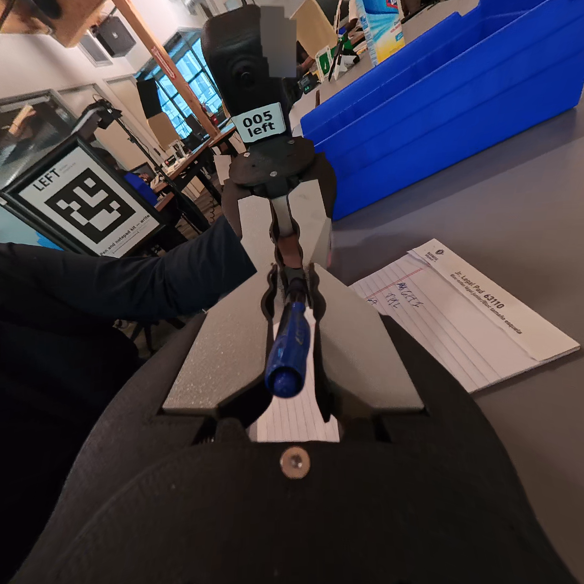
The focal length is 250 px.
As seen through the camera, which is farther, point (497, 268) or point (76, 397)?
point (76, 397)

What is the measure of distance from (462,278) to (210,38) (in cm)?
23.1

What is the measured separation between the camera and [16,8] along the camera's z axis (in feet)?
10.56

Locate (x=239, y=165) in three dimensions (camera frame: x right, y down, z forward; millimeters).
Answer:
(-45, -108, 213)

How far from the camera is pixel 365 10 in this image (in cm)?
59.6

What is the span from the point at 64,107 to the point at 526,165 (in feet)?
17.99

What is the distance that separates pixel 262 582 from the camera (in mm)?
37

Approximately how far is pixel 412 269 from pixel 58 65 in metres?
5.91

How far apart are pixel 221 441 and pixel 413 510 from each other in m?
0.04

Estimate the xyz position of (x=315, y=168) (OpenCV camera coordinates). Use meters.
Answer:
(0.018, -0.098, 0.198)

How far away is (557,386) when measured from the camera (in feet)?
0.42

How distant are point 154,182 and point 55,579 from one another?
2621 mm

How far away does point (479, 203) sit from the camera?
23.4cm

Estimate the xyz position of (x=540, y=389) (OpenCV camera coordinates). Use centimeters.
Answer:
(13.0, 5.1, 13.1)

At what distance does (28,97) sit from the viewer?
3285mm

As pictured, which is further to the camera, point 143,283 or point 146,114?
point 146,114

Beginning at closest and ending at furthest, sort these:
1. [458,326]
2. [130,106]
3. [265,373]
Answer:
[265,373] → [458,326] → [130,106]

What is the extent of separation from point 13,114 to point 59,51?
131.7 cm

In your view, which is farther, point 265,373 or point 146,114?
point 146,114

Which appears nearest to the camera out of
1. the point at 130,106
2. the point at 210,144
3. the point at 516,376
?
the point at 516,376

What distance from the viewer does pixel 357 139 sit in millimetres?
268

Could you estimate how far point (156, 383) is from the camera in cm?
7.0

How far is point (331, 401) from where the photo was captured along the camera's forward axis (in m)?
0.07
